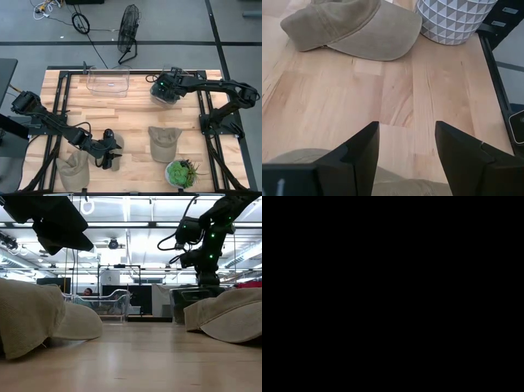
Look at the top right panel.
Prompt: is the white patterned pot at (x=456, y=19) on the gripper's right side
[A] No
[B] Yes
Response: B

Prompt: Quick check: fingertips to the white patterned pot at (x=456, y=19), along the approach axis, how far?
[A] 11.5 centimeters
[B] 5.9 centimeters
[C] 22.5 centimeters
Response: C

